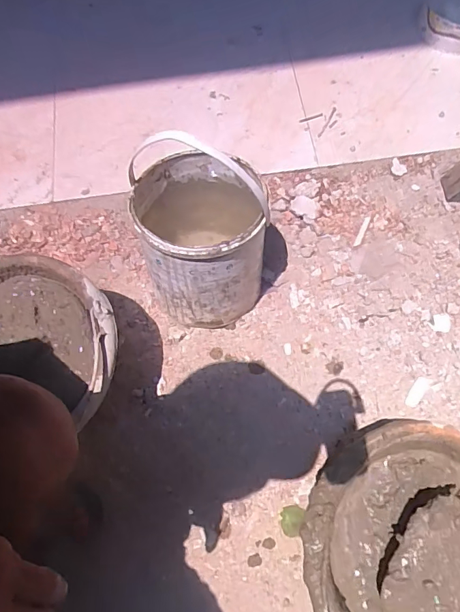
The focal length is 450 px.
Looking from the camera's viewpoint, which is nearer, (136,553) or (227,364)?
(136,553)

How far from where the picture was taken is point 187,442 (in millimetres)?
625

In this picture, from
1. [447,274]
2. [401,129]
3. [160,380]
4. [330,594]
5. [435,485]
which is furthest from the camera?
[401,129]

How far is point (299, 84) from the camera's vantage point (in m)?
0.854

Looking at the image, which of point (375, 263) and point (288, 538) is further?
point (375, 263)

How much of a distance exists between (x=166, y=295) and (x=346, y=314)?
0.282 meters

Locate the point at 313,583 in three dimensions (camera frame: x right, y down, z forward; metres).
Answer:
(0.078, 0.261, 0.418)

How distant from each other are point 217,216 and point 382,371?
0.340 metres

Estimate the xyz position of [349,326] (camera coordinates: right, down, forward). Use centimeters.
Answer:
(18.5, 3.2, 68.9)

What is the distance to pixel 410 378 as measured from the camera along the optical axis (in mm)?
645

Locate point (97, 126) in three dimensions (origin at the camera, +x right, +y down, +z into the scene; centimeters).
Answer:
(-24.3, -32.9, 82.1)

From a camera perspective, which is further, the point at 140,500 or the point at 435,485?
the point at 140,500

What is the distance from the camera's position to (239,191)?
25.93 inches

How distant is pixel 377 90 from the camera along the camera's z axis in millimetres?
858

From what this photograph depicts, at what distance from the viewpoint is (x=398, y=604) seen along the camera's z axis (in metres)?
0.404

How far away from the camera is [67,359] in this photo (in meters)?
0.541

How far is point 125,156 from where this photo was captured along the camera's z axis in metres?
0.788

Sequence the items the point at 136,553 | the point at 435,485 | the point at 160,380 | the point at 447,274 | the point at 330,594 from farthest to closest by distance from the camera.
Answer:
the point at 447,274 → the point at 160,380 → the point at 136,553 → the point at 435,485 → the point at 330,594

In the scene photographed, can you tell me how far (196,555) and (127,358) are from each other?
0.923 feet

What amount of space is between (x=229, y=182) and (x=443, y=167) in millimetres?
420

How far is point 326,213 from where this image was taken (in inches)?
30.75

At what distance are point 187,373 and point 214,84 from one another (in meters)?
0.561

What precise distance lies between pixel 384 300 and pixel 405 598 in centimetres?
41.7
